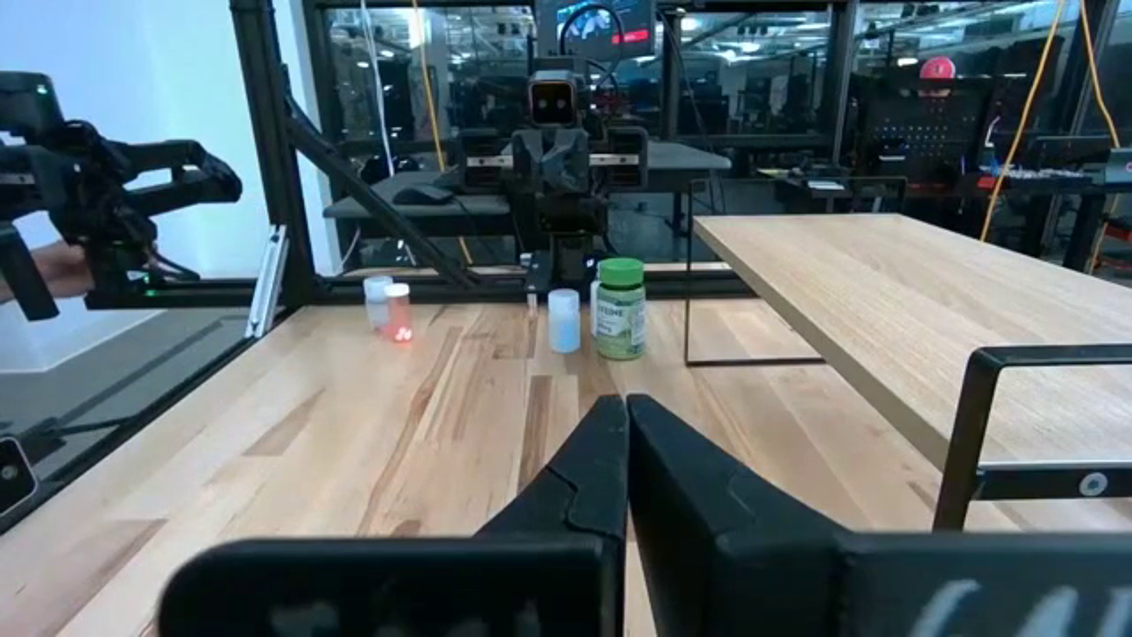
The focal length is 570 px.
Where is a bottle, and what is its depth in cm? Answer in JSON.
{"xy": [623, 271], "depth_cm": 55.1}
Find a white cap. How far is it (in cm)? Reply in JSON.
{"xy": [563, 298], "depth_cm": 58.7}
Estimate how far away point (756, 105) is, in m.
3.502
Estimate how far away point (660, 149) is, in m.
1.312
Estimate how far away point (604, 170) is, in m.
0.582
